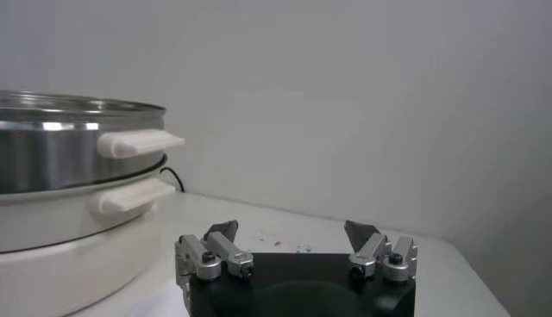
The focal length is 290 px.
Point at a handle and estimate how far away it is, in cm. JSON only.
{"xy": [125, 145], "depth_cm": 28.0}
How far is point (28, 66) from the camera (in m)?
0.751
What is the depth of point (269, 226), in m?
0.571
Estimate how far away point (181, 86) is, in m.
0.668
